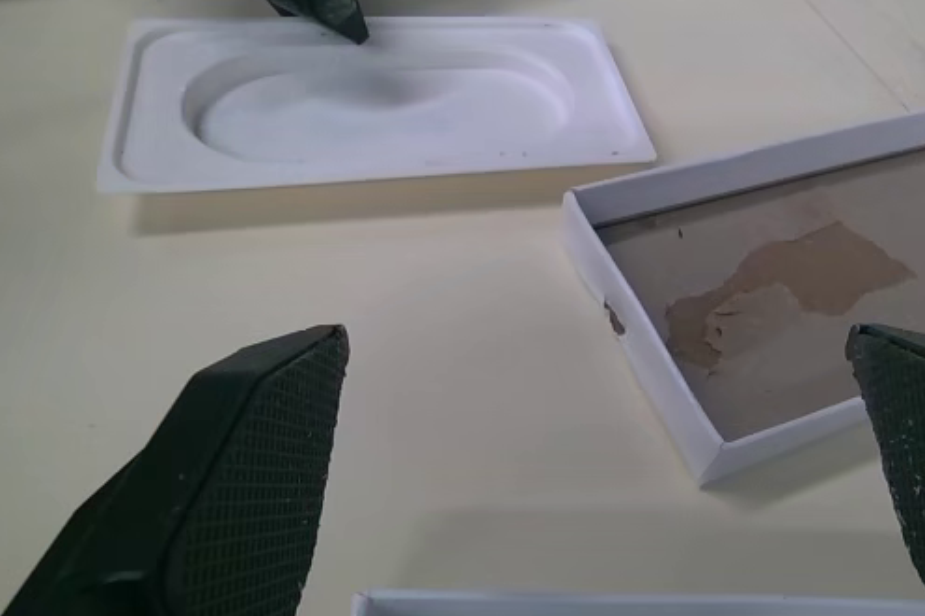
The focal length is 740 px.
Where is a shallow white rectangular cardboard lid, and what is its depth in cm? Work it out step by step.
Pixel: (222, 103)
Opposite edges: (113, 107), (630, 99)
Size in pixels = √((630 - 113)² + (107 - 99)²) = 517 px
Actual size ≈ 18.4 cm
Depth = focal length × actual size / size in pixels = 740 × 18.4 / 517 = 26.3 cm
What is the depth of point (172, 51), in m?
0.267
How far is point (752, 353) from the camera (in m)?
0.225
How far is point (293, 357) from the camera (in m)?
0.084
